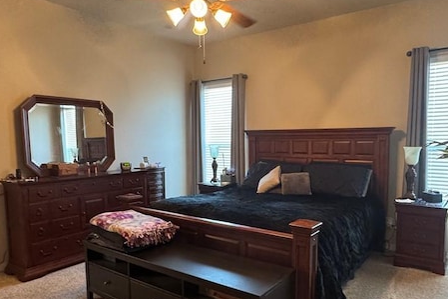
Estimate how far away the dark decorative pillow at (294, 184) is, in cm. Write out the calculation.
Endpoints: (280, 183), (310, 183)
Physical size ≈ 35.5 cm
Size in the image = 310 − 280 = 30 px
Focal length ≈ 330 px
Depth = focal length × physical size ÷ size in the image = 330 × 35.5 ÷ 30 = 390.5 cm
